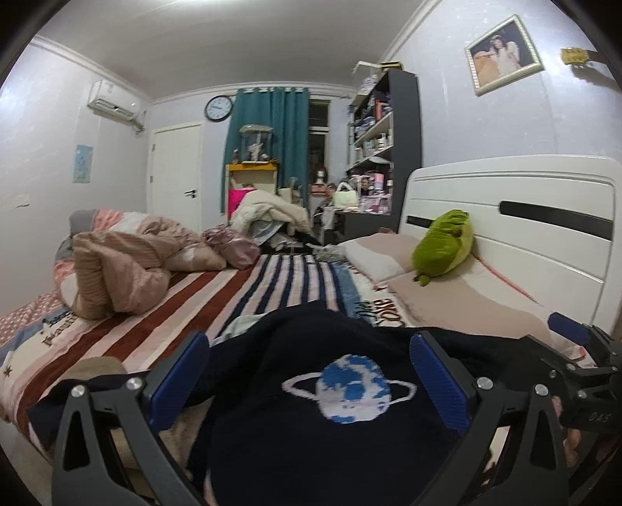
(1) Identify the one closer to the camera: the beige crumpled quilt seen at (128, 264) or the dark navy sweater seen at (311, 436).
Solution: Looks like the dark navy sweater.
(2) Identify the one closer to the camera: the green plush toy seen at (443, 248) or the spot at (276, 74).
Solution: Looks like the green plush toy seen at (443, 248).
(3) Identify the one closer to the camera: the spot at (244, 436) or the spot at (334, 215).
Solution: Looks like the spot at (244, 436).
